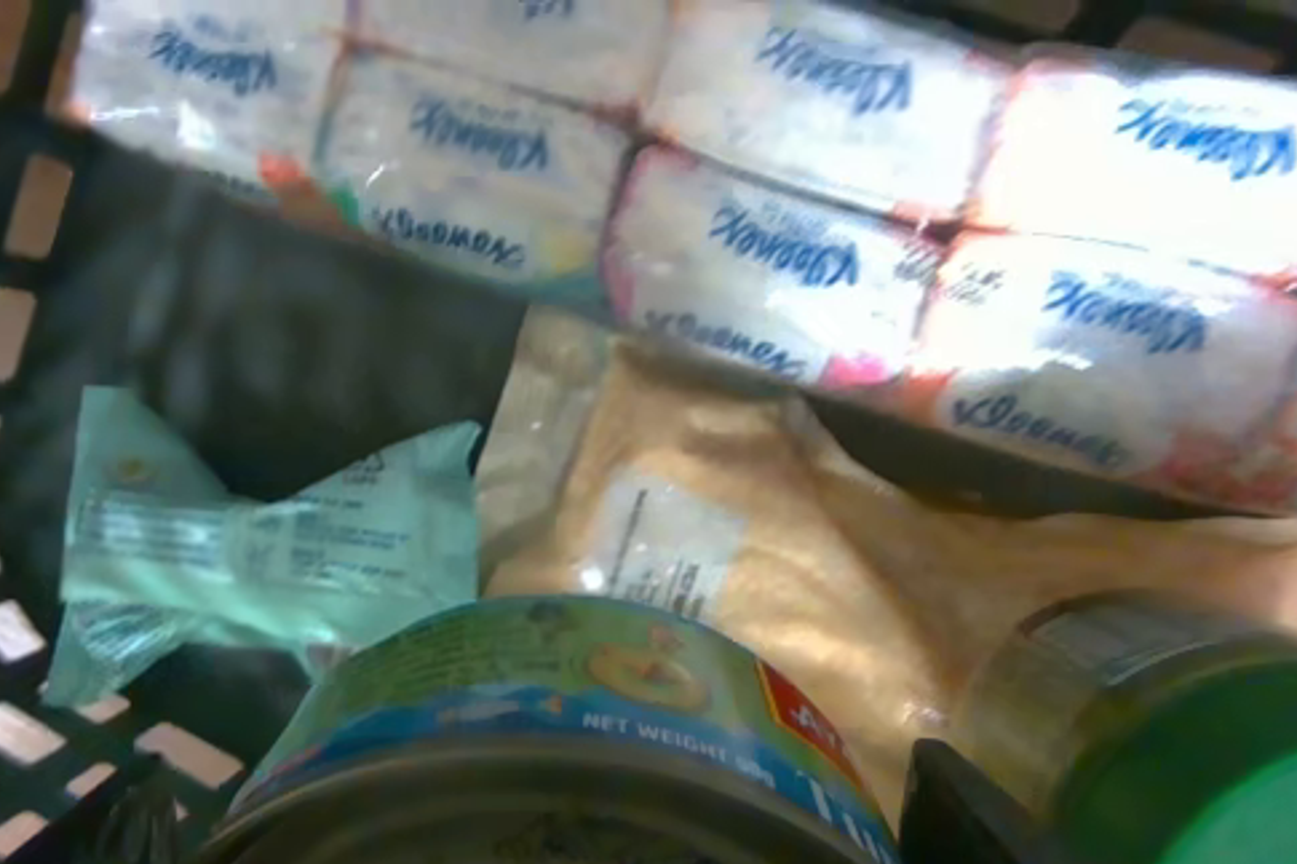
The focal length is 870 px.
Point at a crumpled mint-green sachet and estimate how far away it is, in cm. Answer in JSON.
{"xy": [242, 547], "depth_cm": 18.9}
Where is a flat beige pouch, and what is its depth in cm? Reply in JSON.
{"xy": [723, 560], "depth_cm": 19.5}
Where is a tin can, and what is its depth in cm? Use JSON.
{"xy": [562, 777], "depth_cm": 6.4}
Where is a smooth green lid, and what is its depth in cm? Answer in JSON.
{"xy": [1255, 830], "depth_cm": 9.9}
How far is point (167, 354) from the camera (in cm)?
24.6
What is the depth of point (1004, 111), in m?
0.13
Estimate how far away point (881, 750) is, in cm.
18.8
